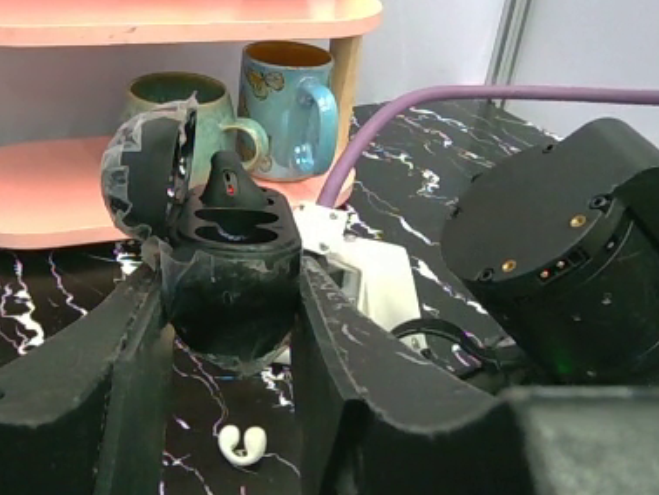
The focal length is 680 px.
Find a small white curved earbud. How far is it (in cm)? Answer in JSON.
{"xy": [232, 440], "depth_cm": 40.1}
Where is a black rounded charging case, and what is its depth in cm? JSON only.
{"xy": [224, 257], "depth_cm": 11.4}
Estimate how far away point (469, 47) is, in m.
0.996
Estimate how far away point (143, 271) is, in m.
0.133
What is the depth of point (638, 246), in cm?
18.9
